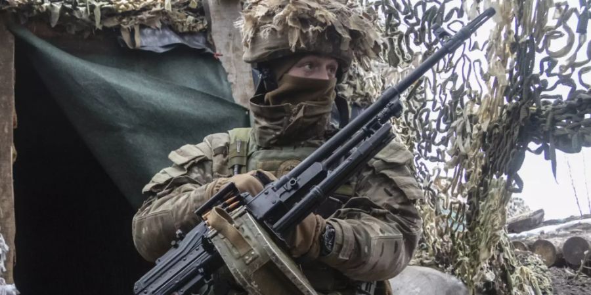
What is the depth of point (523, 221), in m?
5.906
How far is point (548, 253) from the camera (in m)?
5.117
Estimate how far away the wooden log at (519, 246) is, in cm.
536.7
